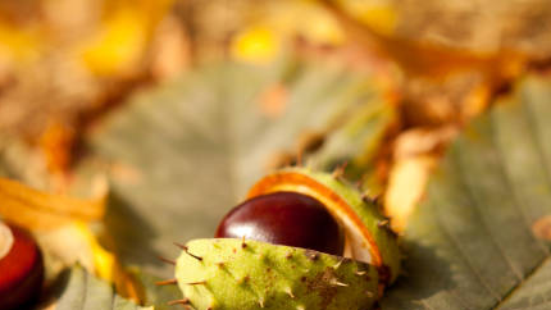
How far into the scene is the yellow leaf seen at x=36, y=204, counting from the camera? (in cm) 23.1 centimeters
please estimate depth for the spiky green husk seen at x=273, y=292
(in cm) 18.4 centimeters
